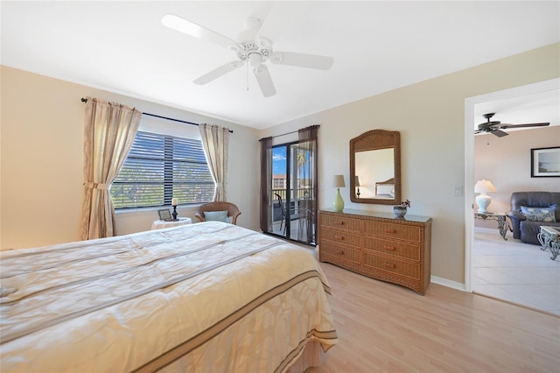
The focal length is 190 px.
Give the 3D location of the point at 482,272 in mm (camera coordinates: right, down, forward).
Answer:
(2756, 1173, 2652)

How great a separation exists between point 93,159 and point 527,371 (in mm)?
4664

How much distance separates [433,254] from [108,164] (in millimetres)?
4498

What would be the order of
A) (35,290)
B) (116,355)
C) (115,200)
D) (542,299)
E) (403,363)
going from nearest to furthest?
(116,355) < (35,290) < (403,363) < (542,299) < (115,200)

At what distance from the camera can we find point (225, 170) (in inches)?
156

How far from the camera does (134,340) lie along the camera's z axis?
0.66 m

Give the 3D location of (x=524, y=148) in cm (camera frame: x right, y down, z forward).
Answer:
(542, -84, 432)

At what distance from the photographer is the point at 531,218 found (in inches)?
148

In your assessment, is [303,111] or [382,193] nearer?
[382,193]

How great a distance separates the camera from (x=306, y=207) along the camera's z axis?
377 cm

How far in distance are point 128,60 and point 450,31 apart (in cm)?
318

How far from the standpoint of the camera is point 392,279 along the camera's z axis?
7.73 feet

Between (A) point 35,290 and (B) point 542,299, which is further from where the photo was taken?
(B) point 542,299

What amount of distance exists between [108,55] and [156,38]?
0.70m

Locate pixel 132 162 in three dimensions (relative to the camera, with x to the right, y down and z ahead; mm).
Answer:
(-2315, -378, 3061)

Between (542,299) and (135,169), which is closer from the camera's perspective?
(542,299)

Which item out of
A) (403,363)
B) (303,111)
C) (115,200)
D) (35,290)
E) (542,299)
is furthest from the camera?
(303,111)

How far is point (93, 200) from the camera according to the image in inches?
103

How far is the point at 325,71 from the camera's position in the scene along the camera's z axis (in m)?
2.30

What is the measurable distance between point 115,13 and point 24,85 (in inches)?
72.3

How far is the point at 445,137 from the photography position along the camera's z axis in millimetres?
2373

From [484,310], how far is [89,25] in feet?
14.6

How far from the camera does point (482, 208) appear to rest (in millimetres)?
4516
